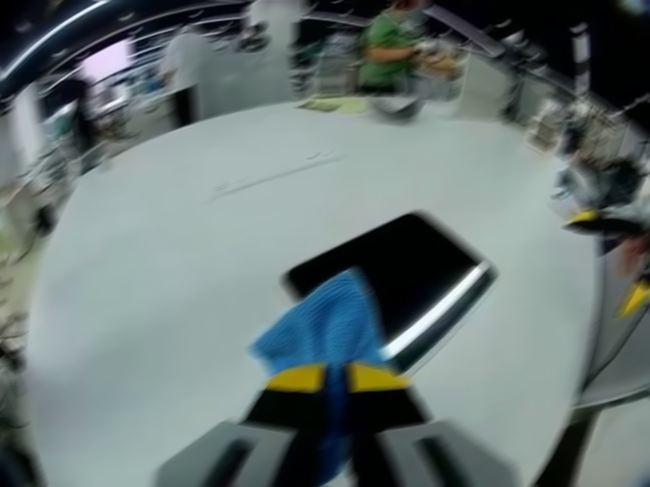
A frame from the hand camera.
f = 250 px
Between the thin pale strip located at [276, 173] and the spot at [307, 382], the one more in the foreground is the spot at [307, 382].
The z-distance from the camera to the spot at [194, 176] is 17.9 in.
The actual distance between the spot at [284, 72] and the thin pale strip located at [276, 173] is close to 32.4 in.
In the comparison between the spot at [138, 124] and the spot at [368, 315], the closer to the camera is the spot at [368, 315].
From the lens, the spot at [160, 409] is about 6.1 in away.
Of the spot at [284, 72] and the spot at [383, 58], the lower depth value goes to the spot at [284, 72].
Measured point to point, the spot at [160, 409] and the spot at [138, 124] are 108.3 in apart.
